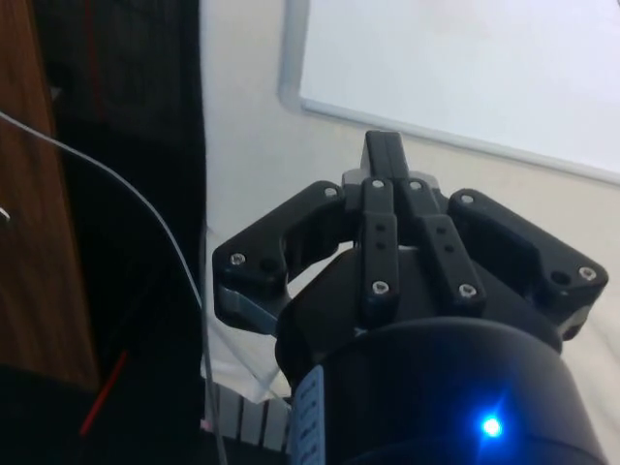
Checking: how far is pixel (364, 287) from my camera right now? Measure in centimetres. A rough figure will do.
Answer: 14 centimeters
How far does the camera sit from pixel (58, 166)? Measure in centimetres. A rough figure will do.
Answer: 74 centimeters
Are the camera and pixel (235, 447) separated by more than 200 centimeters? Return a boolean.
Answer: false
Has pixel (325, 77) got more than 30 centimeters of space between it and the camera? Return a boolean.
Answer: true
Quick one: depth of pixel (180, 202)? Measure in centimetres. A rough figure will do.
Answer: 164 centimeters
